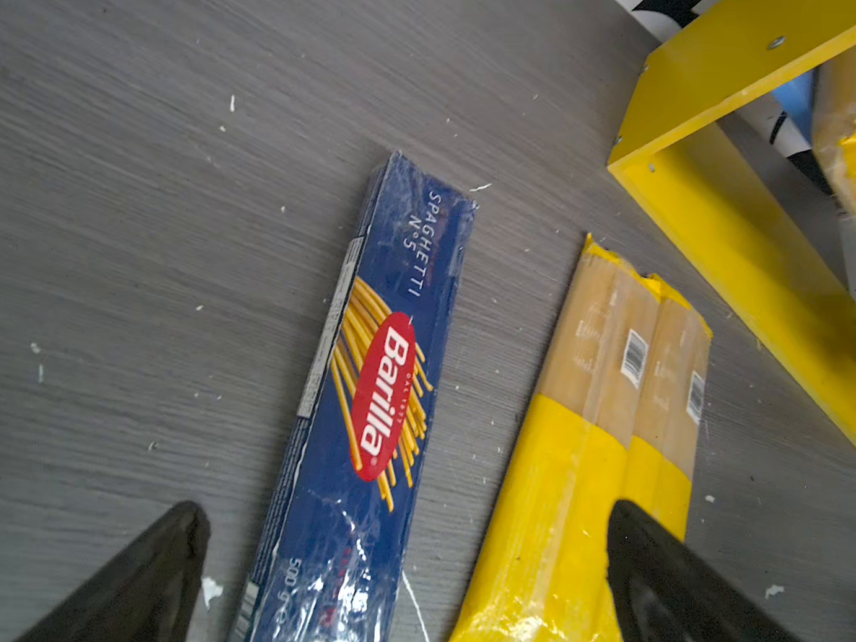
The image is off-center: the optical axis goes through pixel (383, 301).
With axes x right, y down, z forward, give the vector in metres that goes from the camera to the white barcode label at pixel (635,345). (0.186, 0.042, 0.330)
